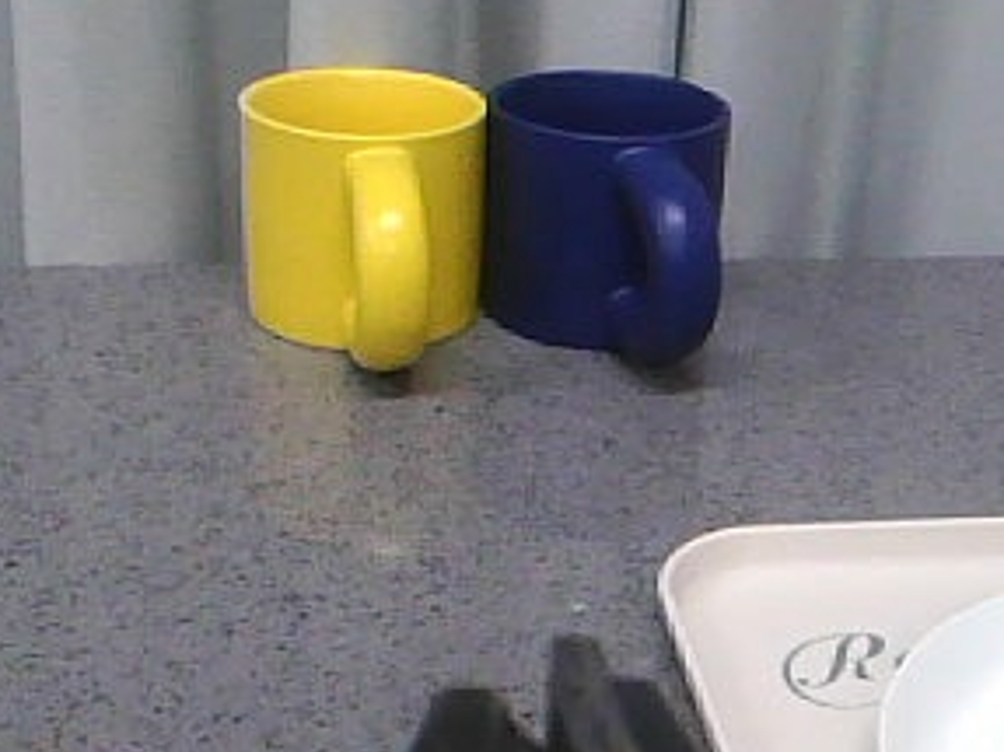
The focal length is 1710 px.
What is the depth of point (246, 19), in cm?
67.0
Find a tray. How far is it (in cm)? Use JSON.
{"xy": [795, 624], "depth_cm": 46.7}
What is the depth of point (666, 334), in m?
0.592
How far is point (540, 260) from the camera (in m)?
0.622
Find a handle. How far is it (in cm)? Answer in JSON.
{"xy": [662, 313], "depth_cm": 58.6}
